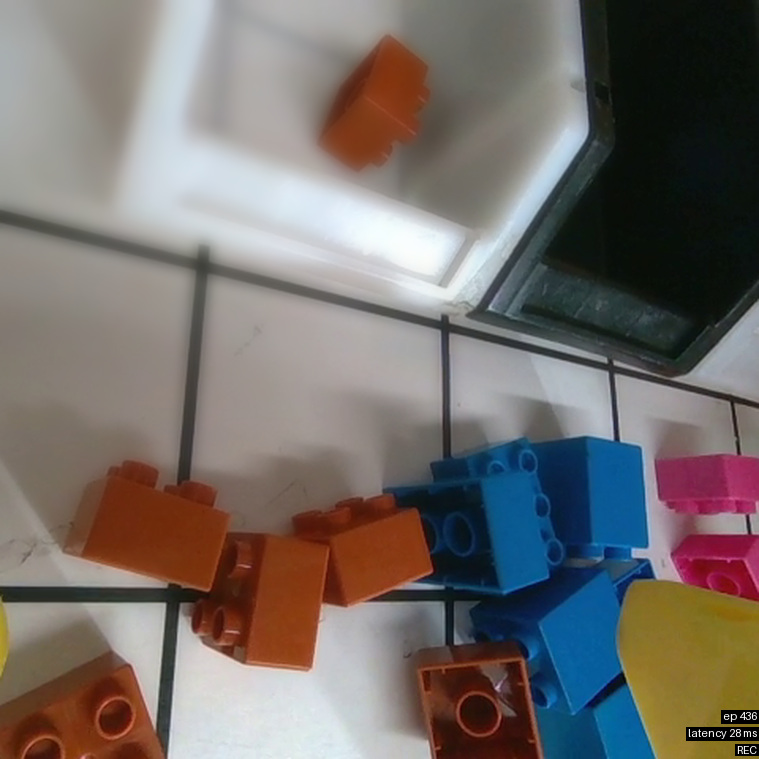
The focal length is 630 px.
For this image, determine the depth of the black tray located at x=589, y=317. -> Around 23.3 cm
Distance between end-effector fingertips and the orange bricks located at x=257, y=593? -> Around 6.4 cm
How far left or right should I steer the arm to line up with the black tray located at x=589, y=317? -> 10.5 cm right
